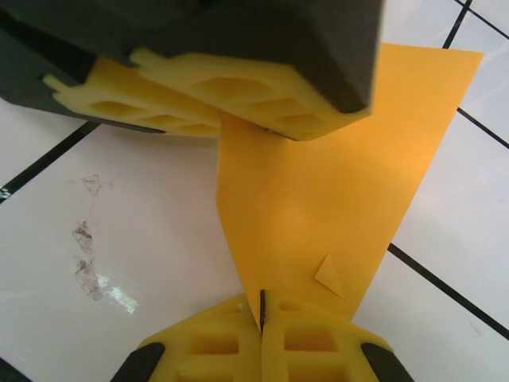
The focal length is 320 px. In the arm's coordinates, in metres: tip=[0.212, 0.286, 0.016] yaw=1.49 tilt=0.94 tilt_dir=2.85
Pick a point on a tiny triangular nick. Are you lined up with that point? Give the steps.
Tiny triangular nick: pixel (328, 275)
Where the gripper would land, going straight down: (253, 313)
Error right in the picture ≈ 0.026 m
Error up in the picture ≈ 0.013 m
Picture right, in the arm's axes = (cos(yaw), sin(yaw)) = (cos(1.49), sin(1.49)) = (0.081, 0.997)
Picture up, in the arm's axes = (-sin(yaw), cos(yaw)) = (-0.997, 0.081)
Move = error right * picture right + error up * picture up = 0.026 * (0.081, 0.997) + 0.013 * (-0.997, 0.081) = (-0.011, 0.027) m
New position = tip + move = (0.212, 0.286) + (-0.011, 0.027) = (0.201, 0.313) m
Distance to move = sqrt((-0.011)^2 + 0.027^2) = 0.029 m
Lined up (within 0.02 m)? 0.029 >= 0.02, so no
